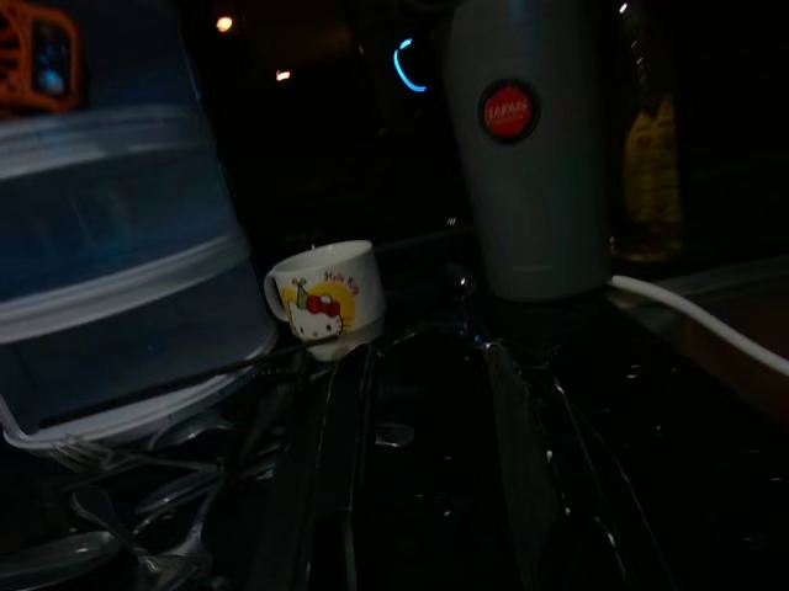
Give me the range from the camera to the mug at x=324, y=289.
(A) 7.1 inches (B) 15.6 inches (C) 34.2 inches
(B) 15.6 inches
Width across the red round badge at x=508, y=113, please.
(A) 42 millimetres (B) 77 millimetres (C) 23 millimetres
(A) 42 millimetres
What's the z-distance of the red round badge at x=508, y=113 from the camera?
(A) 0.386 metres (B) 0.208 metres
(A) 0.386 metres
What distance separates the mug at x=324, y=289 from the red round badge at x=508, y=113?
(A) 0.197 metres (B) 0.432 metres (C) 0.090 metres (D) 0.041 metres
(A) 0.197 metres
